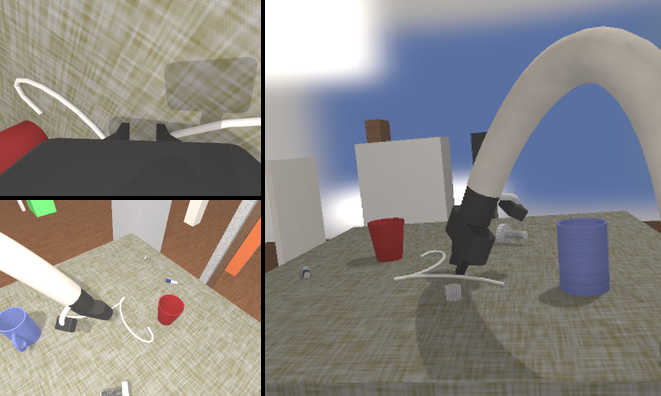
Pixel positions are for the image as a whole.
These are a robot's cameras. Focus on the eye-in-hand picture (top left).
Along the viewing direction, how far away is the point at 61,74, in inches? 6.5 inches.
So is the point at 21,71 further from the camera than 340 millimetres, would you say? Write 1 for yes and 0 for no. 0
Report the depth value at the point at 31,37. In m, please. 0.156 metres.
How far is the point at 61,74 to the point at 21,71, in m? 0.071 metres.
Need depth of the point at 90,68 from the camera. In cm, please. 14.3 centimetres.
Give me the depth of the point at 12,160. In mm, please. 213 millimetres.
